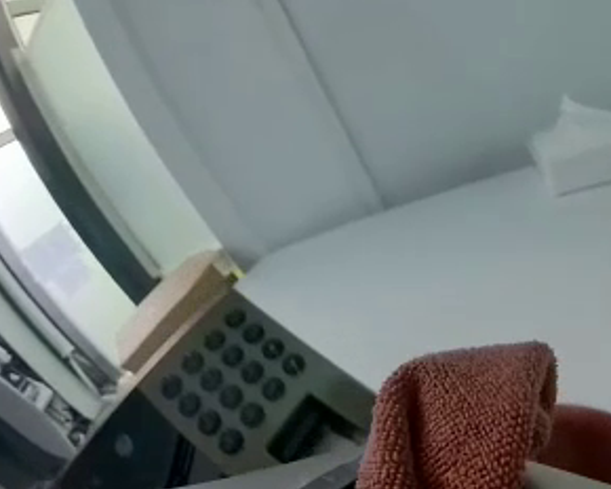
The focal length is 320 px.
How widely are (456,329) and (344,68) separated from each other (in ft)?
1.442

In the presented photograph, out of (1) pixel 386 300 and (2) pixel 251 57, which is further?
(2) pixel 251 57

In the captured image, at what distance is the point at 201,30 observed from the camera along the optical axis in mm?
542

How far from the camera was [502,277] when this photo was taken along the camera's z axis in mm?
212

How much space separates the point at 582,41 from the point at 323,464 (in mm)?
547

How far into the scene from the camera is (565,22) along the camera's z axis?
29.8cm

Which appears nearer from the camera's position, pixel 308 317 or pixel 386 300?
pixel 386 300

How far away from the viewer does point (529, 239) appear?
0.745ft

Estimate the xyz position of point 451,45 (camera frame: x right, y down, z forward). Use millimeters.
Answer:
(187, -293, 393)

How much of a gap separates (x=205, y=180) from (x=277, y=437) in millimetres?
627

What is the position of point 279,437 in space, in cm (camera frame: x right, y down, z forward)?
(-1.4, 7.4, 11.5)

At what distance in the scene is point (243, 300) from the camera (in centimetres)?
16.0

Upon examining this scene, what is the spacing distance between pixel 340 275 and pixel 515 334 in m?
0.251

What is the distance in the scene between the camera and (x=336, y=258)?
0.456 metres

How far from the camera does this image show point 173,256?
142.0 centimetres

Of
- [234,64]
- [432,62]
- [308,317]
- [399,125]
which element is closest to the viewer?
[308,317]

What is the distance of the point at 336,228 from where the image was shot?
1.901 ft

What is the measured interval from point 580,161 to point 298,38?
447mm

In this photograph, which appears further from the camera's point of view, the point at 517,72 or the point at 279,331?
the point at 517,72

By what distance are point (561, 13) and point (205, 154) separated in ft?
2.094

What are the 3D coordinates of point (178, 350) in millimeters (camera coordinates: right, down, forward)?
(-59, 46, 142)

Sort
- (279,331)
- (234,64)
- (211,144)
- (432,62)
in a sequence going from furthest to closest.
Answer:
(211,144), (234,64), (432,62), (279,331)

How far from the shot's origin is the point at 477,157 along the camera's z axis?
0.444 meters
